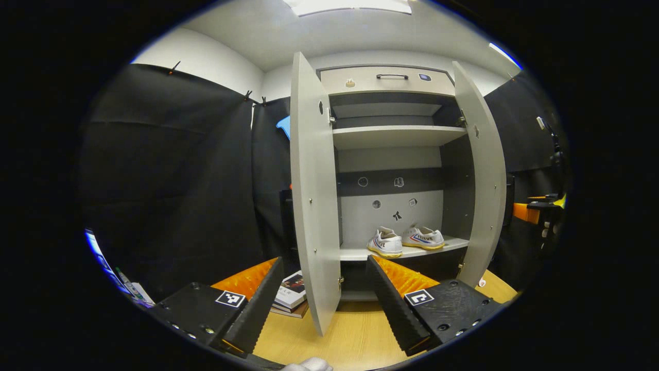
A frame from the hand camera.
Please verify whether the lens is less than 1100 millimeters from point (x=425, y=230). yep
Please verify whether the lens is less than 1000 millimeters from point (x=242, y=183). yep
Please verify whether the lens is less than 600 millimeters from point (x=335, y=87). yep
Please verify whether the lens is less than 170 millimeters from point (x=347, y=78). nope
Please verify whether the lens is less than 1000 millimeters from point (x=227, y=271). yep
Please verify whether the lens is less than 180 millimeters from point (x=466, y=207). nope
